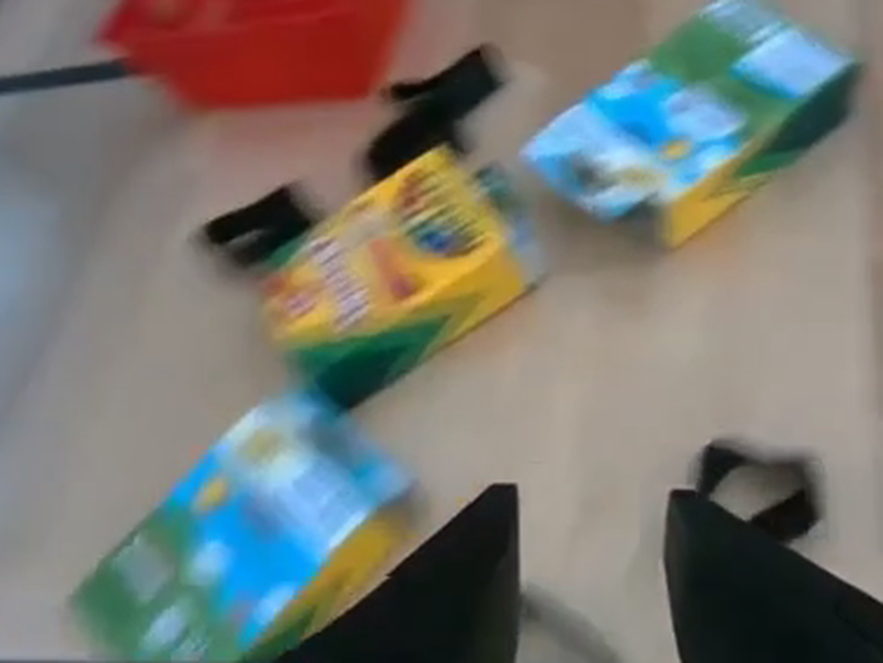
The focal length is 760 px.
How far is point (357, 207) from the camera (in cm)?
30.6
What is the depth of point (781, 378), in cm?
24.8
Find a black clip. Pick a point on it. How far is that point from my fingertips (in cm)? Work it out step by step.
Where the fingertips would meet: at (585, 520), depth ≈ 11.0 cm
Black clip: at (443, 97), depth ≈ 34.3 cm
Ahead = object depth - fingertip depth = 34.3 - 11.0 = 23.3 cm
Right of the fingertips ≈ -4.2 cm
Down from the fingertips ≈ -15.1 cm
Total distance = sqrt(ahead^2 + right^2 + down^2) = sqrt(23.3^2 + (-4.2)^2 + (-15.1)^2) = 28.1 cm
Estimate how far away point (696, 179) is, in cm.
27.1
